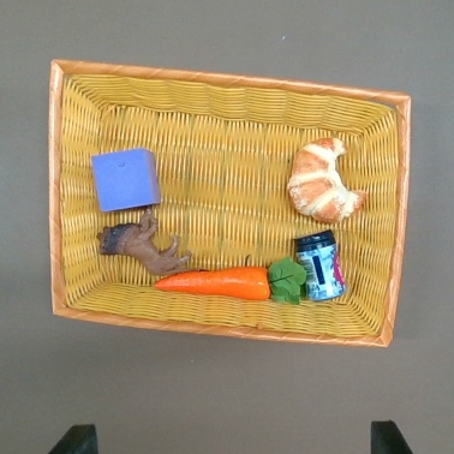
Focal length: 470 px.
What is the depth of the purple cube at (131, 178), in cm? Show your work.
Physical size ≈ 6.4 cm
Edge pixels: (96, 184), (155, 175)
Apparent size = √((155 - 96)² + (184 - 175)²) = 60 px
Distance from the camera = focal length · physical size / apparent size = 470 · 6.4 / 60 = 50.1 cm
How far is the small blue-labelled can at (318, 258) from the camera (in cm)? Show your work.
Physical size ≈ 7.7 cm
Edge pixels: (312, 234), (329, 298)
Apparent size = √((329 - 312)² + (298 - 234)²) = 66 px
Distance from the camera = focal length · physical size / apparent size = 470 · 7.7 / 66 = 54.8 cm
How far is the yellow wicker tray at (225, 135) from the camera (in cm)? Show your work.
Physical size ≈ 38.6 cm
Edge pixels: (50, 189), (405, 221)
Apparent size = √((405 - 50)² + (221 - 189)²) = 356 px
Distance from the camera = focal length · physical size / apparent size = 470 · 38.6 / 356 = 51.0 cm
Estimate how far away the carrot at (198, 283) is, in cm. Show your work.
Physical size ≈ 13.6 cm
Edge pixels: (156, 283), (268, 283)
Apparent size = 268 - 156 = 112 px
Distance from the camera = focal length · physical size / apparent size = 470 · 13.6 / 112 = 57.1 cm
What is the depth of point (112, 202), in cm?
50.3
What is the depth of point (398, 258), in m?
0.518
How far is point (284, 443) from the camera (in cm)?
59.9
